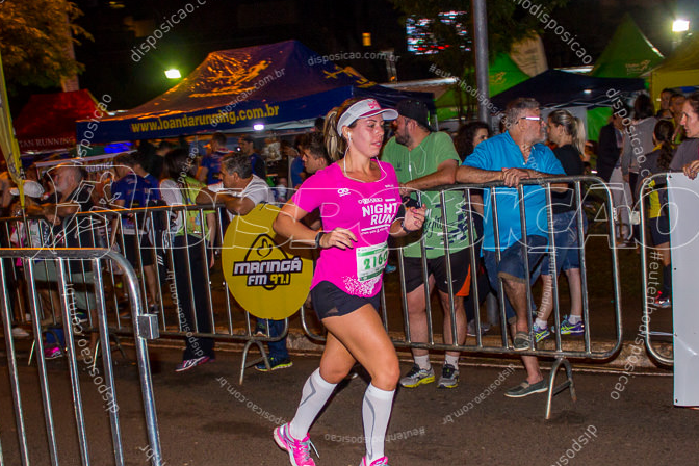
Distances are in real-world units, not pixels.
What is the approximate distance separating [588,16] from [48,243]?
3362cm

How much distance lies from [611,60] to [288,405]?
16.2 metres

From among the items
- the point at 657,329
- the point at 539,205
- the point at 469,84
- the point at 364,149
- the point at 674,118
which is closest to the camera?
the point at 364,149

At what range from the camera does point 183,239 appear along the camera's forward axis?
274 inches

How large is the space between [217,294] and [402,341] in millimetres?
5100

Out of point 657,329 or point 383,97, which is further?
point 383,97

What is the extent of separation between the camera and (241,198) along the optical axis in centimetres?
640

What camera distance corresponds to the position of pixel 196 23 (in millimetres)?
40507

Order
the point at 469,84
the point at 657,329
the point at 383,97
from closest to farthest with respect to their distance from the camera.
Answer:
the point at 657,329
the point at 383,97
the point at 469,84

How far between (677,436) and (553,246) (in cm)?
136

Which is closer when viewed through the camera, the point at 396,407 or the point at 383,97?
the point at 396,407

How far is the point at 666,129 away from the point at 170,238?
17.1 feet

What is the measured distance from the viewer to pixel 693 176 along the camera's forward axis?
14.2 feet

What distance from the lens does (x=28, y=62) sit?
79.7ft

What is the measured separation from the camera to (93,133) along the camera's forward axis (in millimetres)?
12166

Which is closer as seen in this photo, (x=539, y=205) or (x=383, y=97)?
(x=539, y=205)

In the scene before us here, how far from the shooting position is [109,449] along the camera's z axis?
16.2 ft

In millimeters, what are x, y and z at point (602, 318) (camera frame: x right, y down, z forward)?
(2439, 827, 7328)

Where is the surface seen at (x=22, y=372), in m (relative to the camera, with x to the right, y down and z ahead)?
(-3.02, 1.29, 7.10)

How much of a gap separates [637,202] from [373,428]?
2.48 meters

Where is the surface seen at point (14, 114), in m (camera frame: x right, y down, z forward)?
(-14.27, -5.02, 32.95)

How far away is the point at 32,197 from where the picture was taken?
9.23 metres

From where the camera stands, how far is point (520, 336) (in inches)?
207
